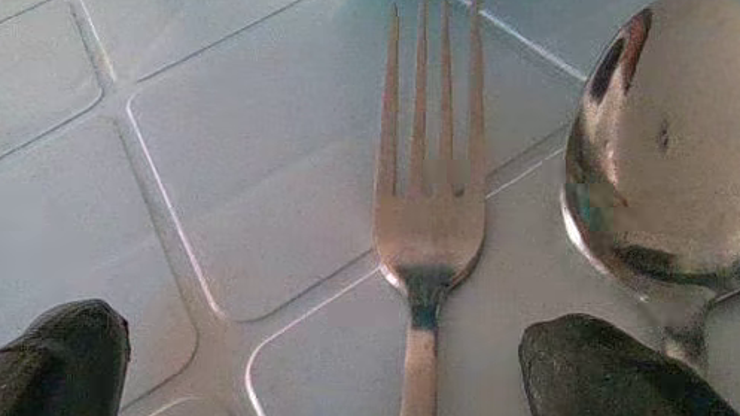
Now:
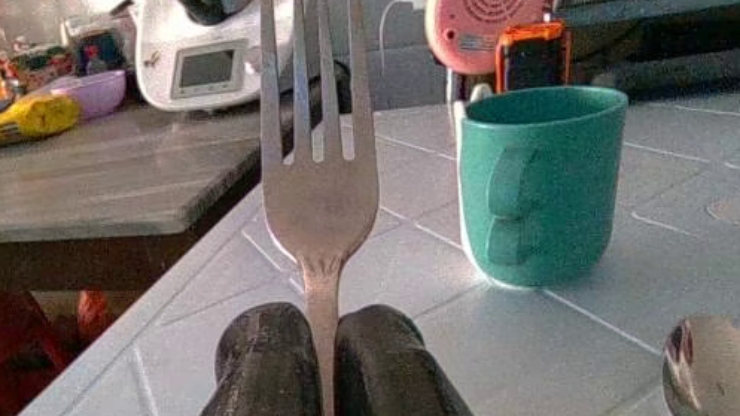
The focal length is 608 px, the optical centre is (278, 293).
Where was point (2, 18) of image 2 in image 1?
out of view
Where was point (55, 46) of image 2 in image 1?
out of view
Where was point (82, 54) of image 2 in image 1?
out of view
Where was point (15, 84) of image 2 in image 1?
out of view
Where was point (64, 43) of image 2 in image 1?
out of view
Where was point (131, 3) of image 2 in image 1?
out of view
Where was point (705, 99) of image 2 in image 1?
out of view
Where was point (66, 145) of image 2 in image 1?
out of view
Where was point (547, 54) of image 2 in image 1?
out of view
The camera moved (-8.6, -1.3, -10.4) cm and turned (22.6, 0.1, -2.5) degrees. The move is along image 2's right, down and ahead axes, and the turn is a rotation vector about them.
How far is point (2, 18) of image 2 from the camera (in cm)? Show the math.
In image 1: out of view, so can't triangulate
Depth by eye ≈ 124.5 cm
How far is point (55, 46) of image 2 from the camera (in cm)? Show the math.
In image 1: out of view, so can't triangulate
Depth by eye ≈ 112.7 cm
